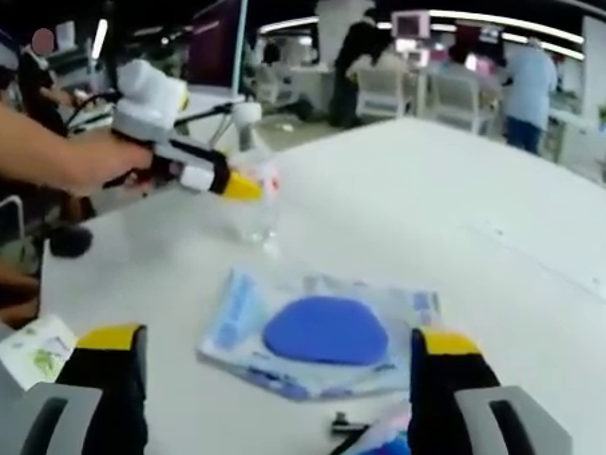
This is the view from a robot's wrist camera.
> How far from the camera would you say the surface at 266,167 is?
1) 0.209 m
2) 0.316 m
2
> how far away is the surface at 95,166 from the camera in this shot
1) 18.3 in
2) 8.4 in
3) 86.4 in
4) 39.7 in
2
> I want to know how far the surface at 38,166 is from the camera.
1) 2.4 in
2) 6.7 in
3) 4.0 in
2
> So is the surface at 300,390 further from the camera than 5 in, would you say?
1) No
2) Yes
2
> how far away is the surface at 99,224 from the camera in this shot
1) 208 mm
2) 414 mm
2
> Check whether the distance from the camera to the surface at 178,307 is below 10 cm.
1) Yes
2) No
2
